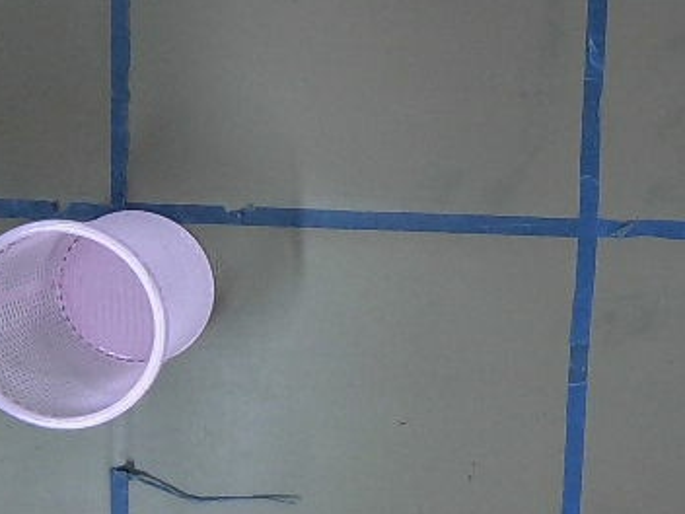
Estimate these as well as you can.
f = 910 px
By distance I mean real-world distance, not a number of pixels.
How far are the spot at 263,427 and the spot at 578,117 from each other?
9.3 in
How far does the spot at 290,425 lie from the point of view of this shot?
19.6 in
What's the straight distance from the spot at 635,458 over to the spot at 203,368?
9.4 in
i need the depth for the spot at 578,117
18.0 in
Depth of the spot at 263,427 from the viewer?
19.7 in
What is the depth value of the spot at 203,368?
19.6 in
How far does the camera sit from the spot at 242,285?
19.3 in
